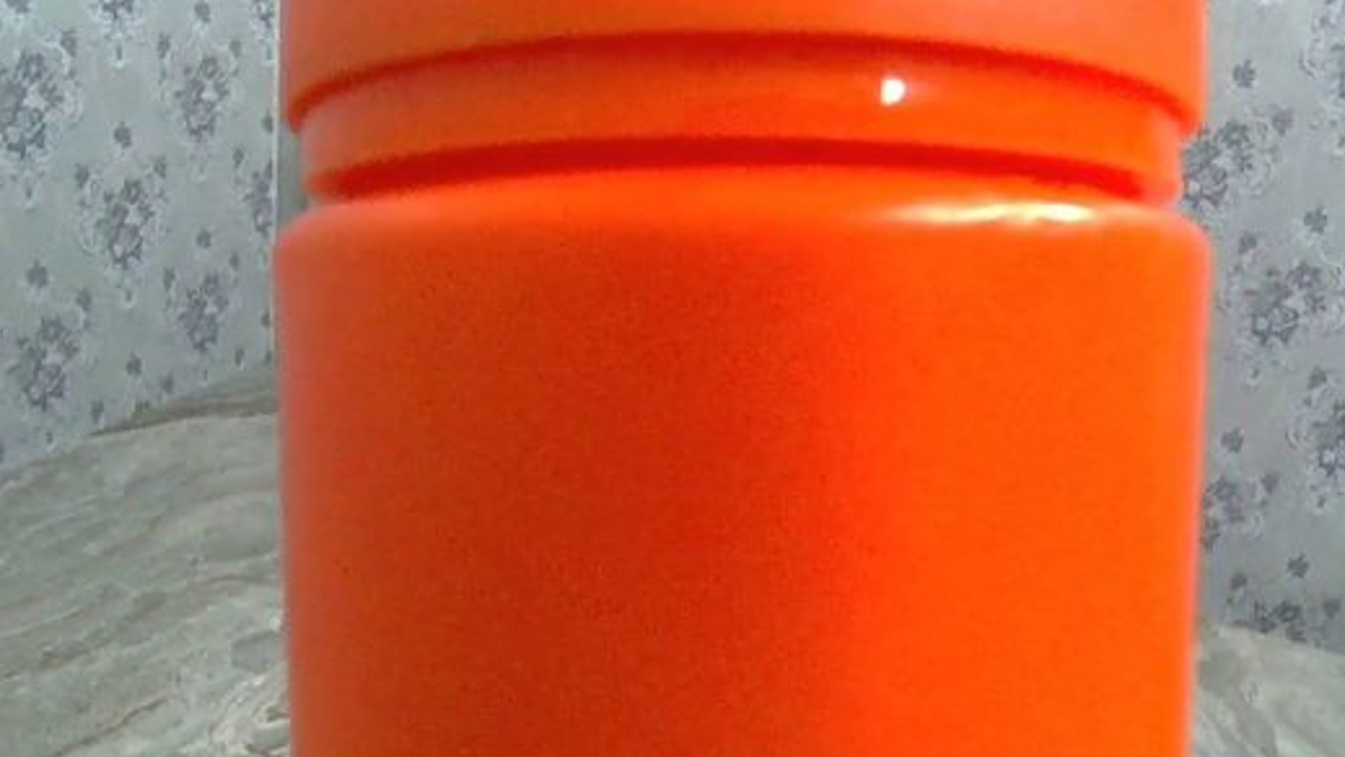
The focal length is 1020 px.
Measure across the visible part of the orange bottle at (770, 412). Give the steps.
True span ≈ 4.8 cm
Edge pixels: (283, 412), (1203, 412)
Apparent span = 1203 − 283 = 920 px
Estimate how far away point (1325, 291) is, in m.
0.548
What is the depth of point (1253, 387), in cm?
57.1
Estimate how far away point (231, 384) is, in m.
0.617
